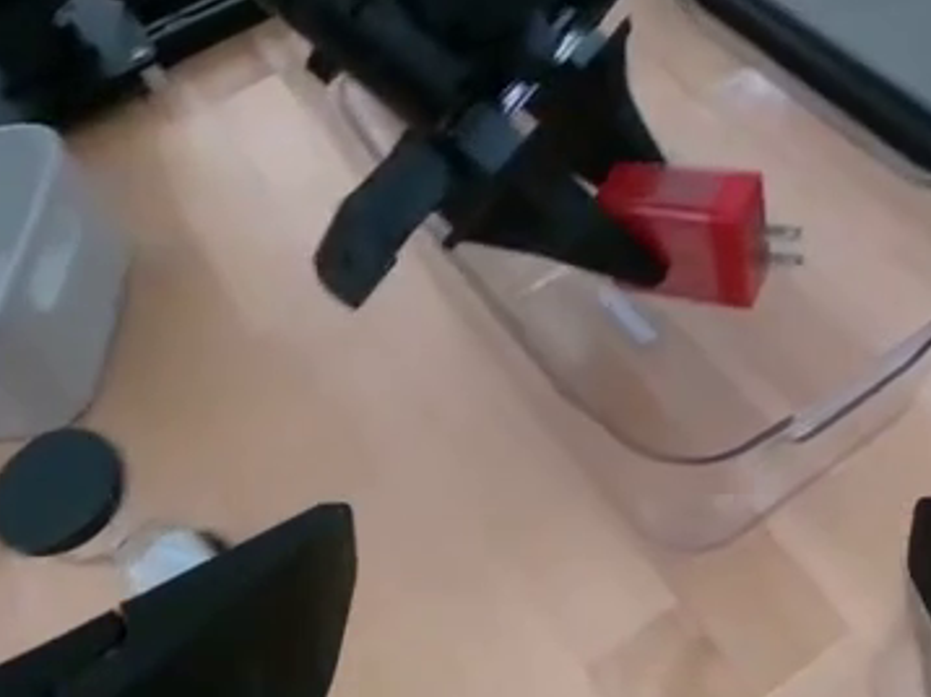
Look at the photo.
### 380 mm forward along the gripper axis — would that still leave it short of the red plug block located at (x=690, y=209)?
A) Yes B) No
B

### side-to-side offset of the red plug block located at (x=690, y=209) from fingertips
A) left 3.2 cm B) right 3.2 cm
B

